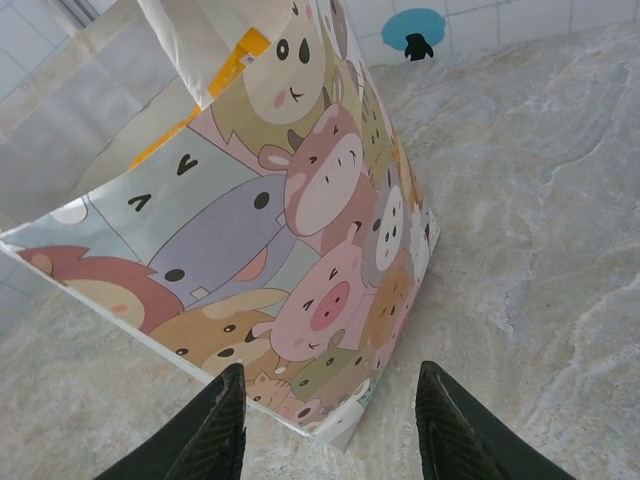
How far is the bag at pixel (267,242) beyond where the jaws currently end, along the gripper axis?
To be level with the bag at pixel (267,242), the gripper must still advance 2.2 in.

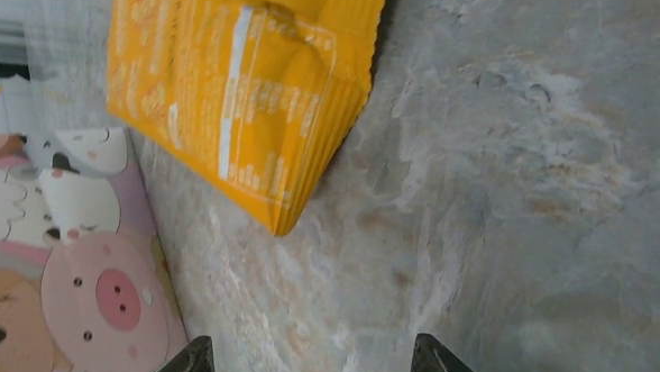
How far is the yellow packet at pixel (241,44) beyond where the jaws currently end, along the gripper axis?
To be level with the yellow packet at pixel (241,44), the gripper must still advance 2.0 in.

